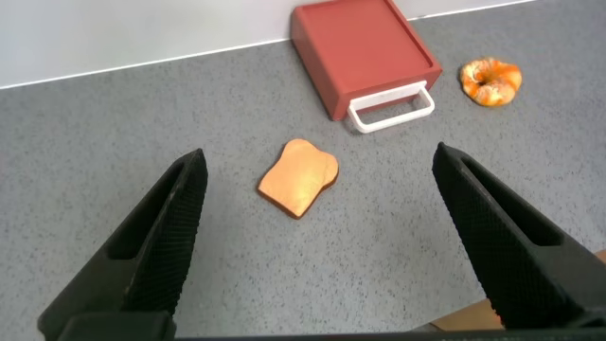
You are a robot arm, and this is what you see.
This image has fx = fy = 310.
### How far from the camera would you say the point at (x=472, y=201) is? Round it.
9 cm

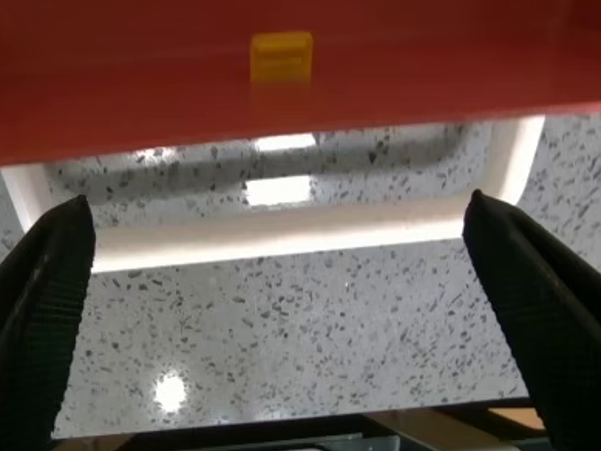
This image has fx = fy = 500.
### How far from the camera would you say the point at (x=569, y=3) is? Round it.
16 cm

